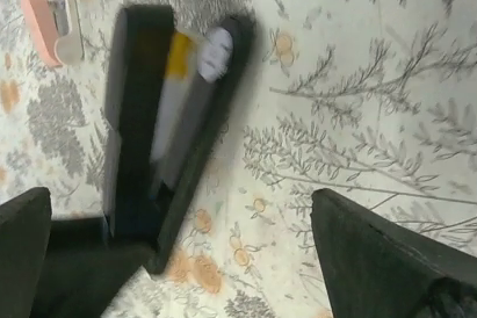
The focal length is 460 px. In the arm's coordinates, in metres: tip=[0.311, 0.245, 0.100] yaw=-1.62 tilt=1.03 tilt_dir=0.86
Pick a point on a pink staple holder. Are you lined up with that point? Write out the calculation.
Pink staple holder: pixel (58, 49)
Where the gripper would land if lowered vertically: (357, 142)
Gap right in the image ≈ -0.265 m
Gap up in the image ≈ 0.022 m
Image right, in the arm's axes = (cos(yaw), sin(yaw)) = (cos(-1.62), sin(-1.62)) = (-0.049, -0.999)
Image up, in the arm's axes = (-sin(yaw), cos(yaw)) = (0.999, -0.049)
Move = gap right · image right + gap up · image up = -0.265 · (-0.049, -0.999) + 0.022 · (0.999, -0.049) = (0.035, 0.264) m
Target = tip + move = (0.311, 0.245) + (0.035, 0.264) = (0.346, 0.509) m
Length of the move = √(0.035² + 0.264²) = 0.266 m
Lined up (within 0.02 m)? 0.266 ≥ 0.02, so no
